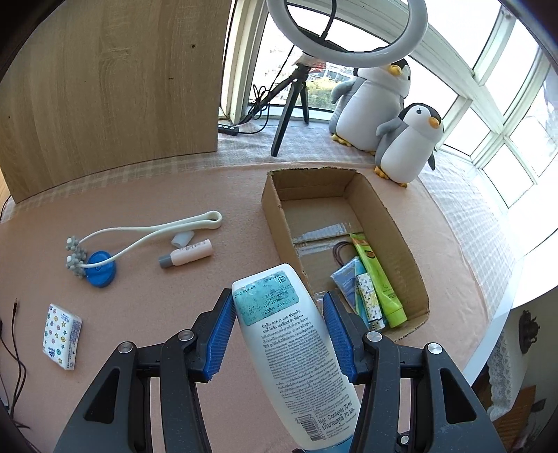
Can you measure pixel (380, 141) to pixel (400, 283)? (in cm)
35.8
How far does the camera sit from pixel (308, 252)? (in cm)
30.3
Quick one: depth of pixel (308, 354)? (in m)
0.092
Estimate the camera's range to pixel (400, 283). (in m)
0.285
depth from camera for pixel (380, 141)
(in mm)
455
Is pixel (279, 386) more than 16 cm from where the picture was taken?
nope
